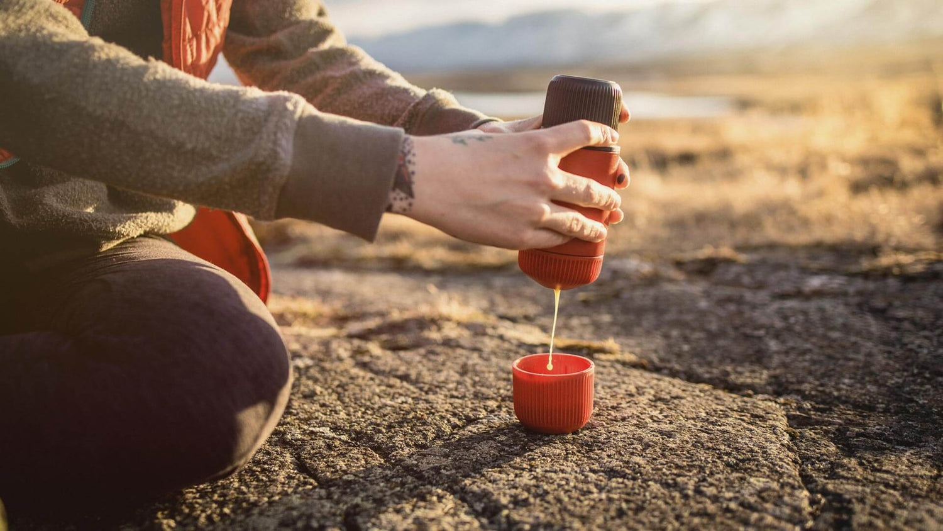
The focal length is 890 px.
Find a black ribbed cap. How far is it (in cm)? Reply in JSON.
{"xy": [582, 101], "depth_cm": 66.8}
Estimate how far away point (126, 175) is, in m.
0.575
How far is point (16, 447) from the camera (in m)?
0.599
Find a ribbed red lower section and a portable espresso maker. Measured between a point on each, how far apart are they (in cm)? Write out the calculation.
Ribbed red lower section: pixel (559, 268), depth ≈ 69.3 cm
Portable espresso maker: pixel (584, 164), depth ≈ 66.1 cm
Gap across the image ≈ 7.9 cm
Depth gap = 69.3 − 66.1 = 3.2 cm
Total distance = √(gap across the image² + depth gap²) = √(7.9² + 3.2²) = 8.5 cm
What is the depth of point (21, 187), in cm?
68.0
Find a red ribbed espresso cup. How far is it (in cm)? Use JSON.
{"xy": [552, 392], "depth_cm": 72.3}
